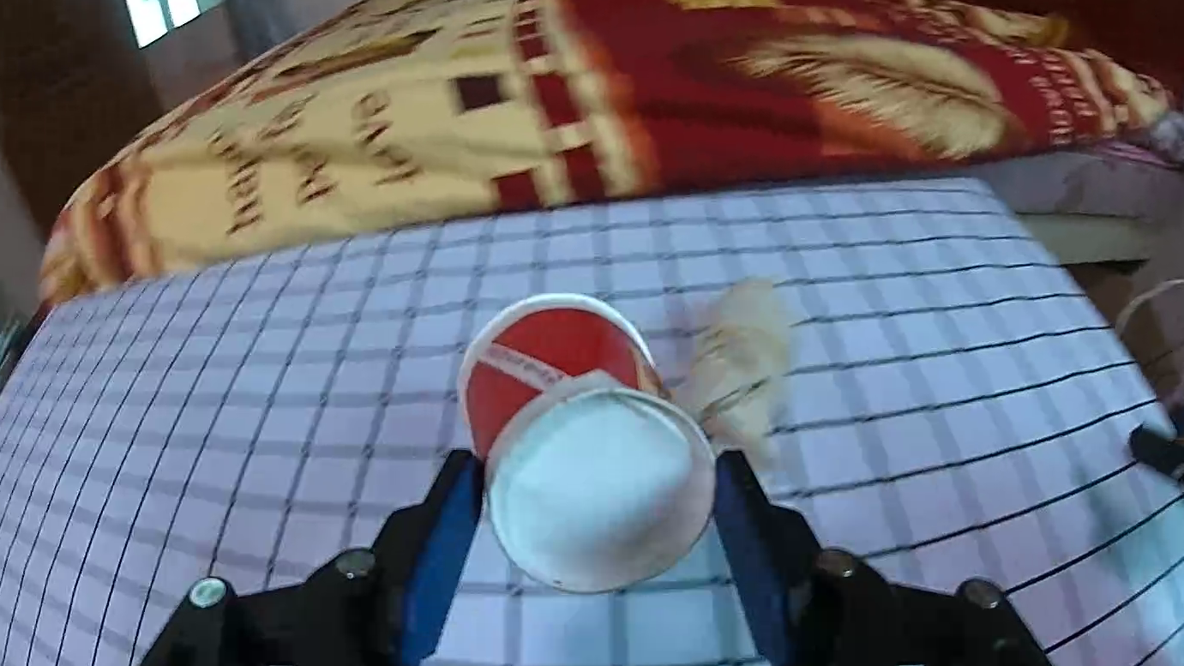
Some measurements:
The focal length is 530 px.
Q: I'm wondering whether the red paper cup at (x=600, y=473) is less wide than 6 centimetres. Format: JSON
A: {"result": true}
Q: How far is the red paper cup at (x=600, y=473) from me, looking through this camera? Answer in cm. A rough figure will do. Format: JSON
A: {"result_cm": 11}
